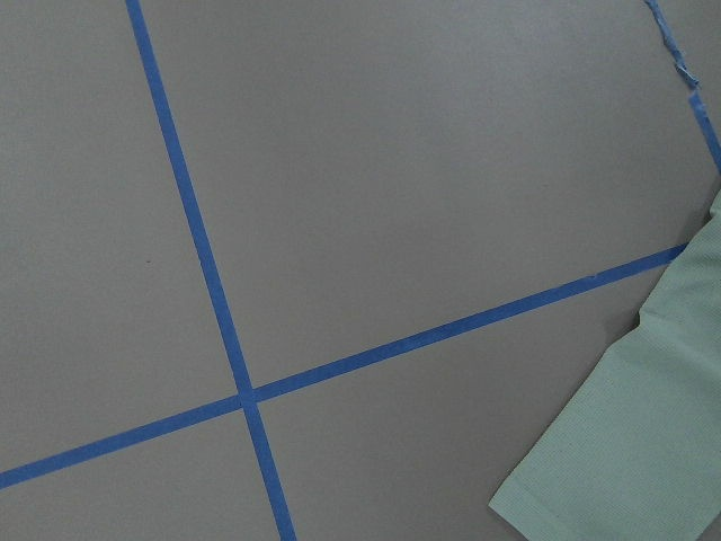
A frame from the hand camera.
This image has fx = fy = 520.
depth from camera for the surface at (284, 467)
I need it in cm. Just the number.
35.5
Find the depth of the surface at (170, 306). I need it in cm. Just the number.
36.8
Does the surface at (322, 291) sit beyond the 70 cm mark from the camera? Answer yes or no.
No.
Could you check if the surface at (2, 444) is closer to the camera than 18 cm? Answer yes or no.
No.
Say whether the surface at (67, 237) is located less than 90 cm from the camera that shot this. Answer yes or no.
Yes.
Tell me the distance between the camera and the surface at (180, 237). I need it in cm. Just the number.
37.7
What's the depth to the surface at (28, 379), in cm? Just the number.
35.5
